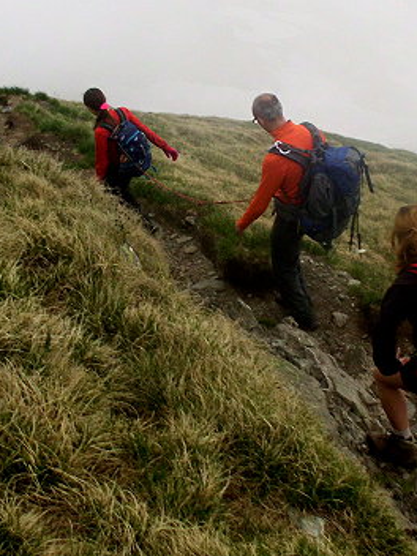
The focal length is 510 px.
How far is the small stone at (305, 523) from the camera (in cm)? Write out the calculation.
Endpoints: (289, 516), (325, 529)
Physical size ≈ 28.4 cm
Apparent size = √((325 − 289)² + (529 − 516)²) = 38 px
Depth = focal length × physical size / apparent size = 510 × 28.4 / 38 = 381.2 cm
